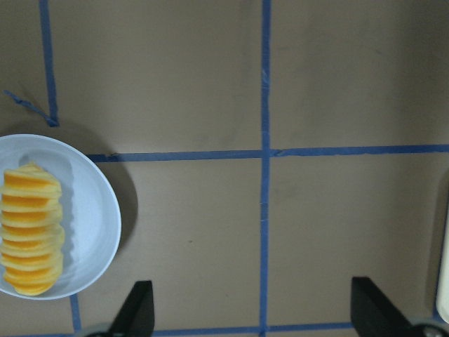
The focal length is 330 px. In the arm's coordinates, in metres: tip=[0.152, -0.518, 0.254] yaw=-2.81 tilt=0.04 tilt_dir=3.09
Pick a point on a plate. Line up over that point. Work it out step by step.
Plate: pixel (91, 222)
Where the gripper would land: (229, 190)
Offset right in the picture ≈ -0.171 m
Offset up in the picture ≈ -0.036 m
Picture right, in the arm's axes = (cos(yaw), sin(yaw)) = (cos(-2.81), sin(-2.81)) = (-0.946, -0.326)
Picture up, in the arm's axes = (-sin(yaw), cos(yaw)) = (0.326, -0.946)
Move = offset right × picture right + offset up × picture up = -0.171 × (-0.946, -0.326) + (-0.036) × (0.326, -0.946) = (0.150, 0.090) m
Target = tip + move = (0.152, -0.518) + (0.150, 0.090) = (0.302, -0.428) m
Length of the move = √(0.150² + 0.090²) = 0.175 m
Already lined up (within 0.02 m)? 0.175 ≥ 0.02, so no
